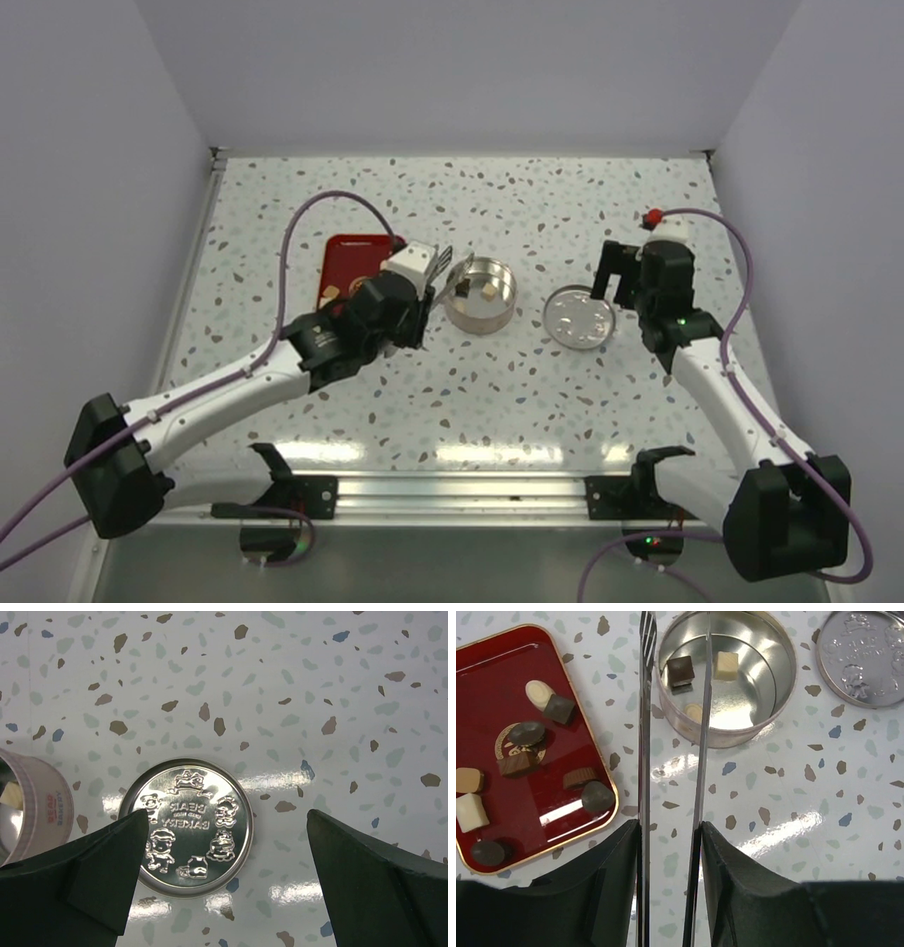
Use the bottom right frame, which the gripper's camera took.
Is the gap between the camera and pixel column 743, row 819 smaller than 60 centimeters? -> Yes
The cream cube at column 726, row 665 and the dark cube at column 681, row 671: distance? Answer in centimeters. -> 5.0 centimeters
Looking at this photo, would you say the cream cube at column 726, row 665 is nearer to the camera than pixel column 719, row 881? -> No
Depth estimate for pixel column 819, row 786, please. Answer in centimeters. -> 31.1 centimeters
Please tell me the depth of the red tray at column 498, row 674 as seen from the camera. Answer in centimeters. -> 30.8 centimeters
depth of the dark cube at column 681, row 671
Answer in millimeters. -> 292 millimeters
